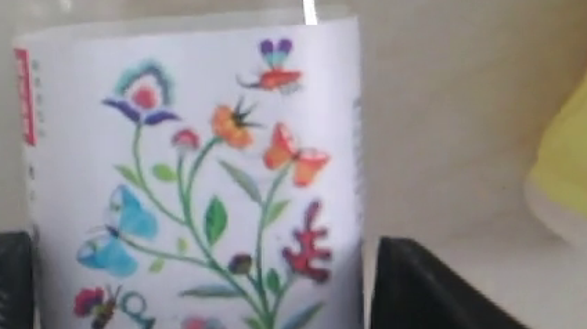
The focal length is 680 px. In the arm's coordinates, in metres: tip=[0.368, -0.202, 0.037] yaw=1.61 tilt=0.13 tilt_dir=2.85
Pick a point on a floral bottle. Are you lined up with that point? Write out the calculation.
Floral bottle: at (193, 220)
Spot straight below the gripper: (212, 286)
Offset right in the picture ≈ -0.004 m
Offset up in the picture ≈ 0.015 m
Picture right, in the arm's axes = (cos(yaw), sin(yaw)) = (cos(1.61), sin(1.61)) = (-0.039, 0.999)
Picture up, in the arm's axes = (-sin(yaw), cos(yaw)) = (-0.999, -0.039)
Move = offset right × picture right + offset up × picture up = -0.004 × (-0.039, 0.999) + 0.015 × (-0.999, -0.039) = (-0.015, -0.005) m
Goal = tip + move = (0.368, -0.202) + (-0.015, -0.005) = (0.353, -0.207) m
Length of the move = √((-0.015)² + (-0.005)²) = 0.016 m
Lined up (within 0.02 m)? 0.016 < 0.02, so yes
